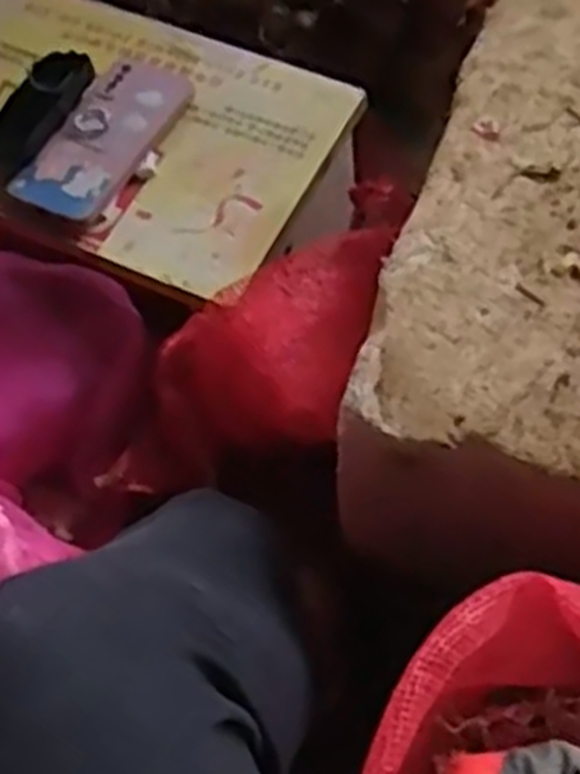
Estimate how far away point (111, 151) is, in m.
0.821
